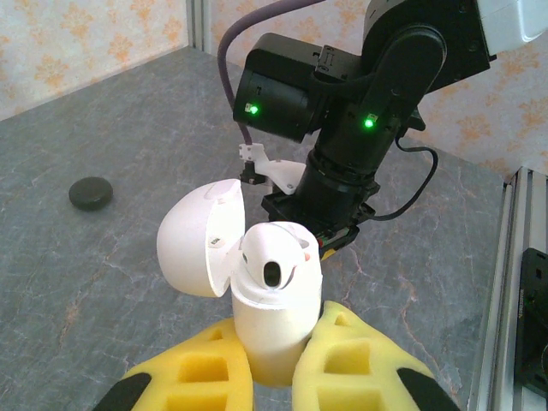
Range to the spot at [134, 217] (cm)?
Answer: Around 41.2 centimeters
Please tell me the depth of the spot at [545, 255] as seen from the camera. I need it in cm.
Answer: Around 44.4 centimeters
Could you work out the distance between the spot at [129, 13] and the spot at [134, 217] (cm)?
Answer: Around 44.5 centimeters
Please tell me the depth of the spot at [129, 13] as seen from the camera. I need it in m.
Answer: Around 0.628 meters
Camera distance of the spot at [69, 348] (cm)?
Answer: Around 30.2 centimeters
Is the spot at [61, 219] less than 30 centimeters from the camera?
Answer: No
